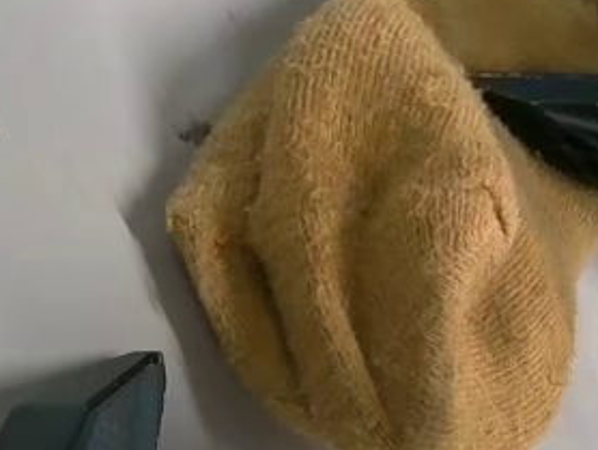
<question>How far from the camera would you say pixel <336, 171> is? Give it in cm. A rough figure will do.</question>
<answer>11 centimetres.</answer>
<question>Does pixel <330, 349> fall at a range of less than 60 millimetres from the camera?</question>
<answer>No.</answer>
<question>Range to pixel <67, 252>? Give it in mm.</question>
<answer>104 millimetres.</answer>
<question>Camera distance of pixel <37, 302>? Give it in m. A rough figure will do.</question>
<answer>0.10 metres.</answer>
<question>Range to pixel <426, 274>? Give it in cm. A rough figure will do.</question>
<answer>10 centimetres.</answer>
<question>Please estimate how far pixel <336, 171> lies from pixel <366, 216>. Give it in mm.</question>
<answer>7 millimetres.</answer>
